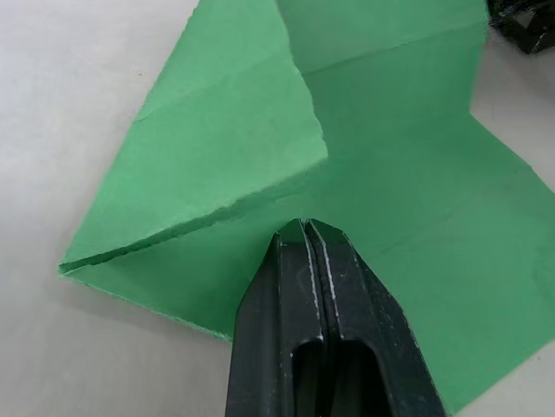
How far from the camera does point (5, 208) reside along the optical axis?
0.10 meters

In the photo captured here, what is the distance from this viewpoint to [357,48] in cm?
10.9

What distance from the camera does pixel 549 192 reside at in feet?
0.40

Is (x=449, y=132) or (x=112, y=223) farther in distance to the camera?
(x=449, y=132)

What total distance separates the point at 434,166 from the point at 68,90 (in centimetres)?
12.7

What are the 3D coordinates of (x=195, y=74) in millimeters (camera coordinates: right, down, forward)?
(-23, -38, 104)

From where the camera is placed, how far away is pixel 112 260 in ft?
0.30

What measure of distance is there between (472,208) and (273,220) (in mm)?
66

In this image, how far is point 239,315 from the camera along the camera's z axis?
0.07 meters

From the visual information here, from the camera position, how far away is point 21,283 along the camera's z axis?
0.09 metres

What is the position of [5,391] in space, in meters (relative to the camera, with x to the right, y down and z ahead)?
(-0.061, 0.041, 0.080)

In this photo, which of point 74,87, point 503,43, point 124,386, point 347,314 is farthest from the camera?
point 503,43

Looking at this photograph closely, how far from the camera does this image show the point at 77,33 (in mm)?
139

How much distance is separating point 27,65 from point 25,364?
0.10 meters

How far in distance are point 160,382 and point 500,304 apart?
0.09 meters

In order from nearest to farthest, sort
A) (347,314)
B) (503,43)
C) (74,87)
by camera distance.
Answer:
(347,314) < (74,87) < (503,43)

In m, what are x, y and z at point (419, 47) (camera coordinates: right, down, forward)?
(0.047, -0.053, 0.119)

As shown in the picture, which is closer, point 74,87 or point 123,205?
point 123,205

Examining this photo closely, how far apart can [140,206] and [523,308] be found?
0.11 m

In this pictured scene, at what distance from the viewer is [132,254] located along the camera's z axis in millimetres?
91

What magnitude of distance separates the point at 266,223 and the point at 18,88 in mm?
101

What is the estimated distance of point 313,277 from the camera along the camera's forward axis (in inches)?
2.64

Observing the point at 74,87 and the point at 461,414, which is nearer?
the point at 461,414
